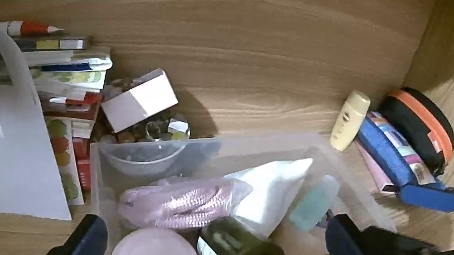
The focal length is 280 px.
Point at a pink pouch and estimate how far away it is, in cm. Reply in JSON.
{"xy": [181, 205], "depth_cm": 18.3}
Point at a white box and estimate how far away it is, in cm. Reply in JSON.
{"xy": [140, 101], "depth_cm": 25.8}
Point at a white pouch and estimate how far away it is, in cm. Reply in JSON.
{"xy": [271, 187], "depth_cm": 21.5}
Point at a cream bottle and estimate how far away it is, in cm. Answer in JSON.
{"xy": [350, 119], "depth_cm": 39.0}
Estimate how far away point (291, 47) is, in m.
0.342
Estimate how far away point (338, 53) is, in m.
0.366
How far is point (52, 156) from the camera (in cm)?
19.6
